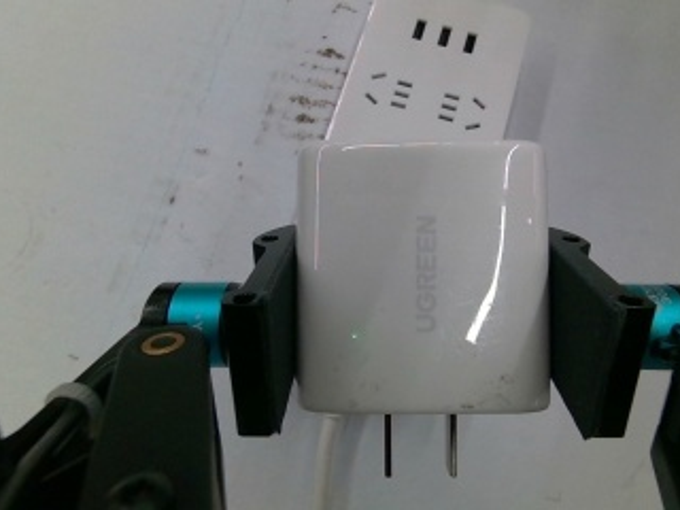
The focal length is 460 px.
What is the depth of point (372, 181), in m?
0.092
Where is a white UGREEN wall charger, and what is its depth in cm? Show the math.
Pixel: (421, 239)
Edges: (422, 143), (422, 411)
Size in the image = 411 - 143 = 268 px
Actual size ≈ 5.3 cm
Depth = focal length × actual size / size in the image = 460 × 5.3 / 268 = 9.1 cm
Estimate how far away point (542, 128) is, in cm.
26.7
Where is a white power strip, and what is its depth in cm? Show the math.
Pixel: (428, 90)
Edges: (351, 71), (517, 71)
Size in the image = 517 - 351 = 166 px
Actual size ≈ 8.7 cm
Depth = focal length × actual size / size in the image = 460 × 8.7 / 166 = 24.1 cm
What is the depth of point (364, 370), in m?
0.092
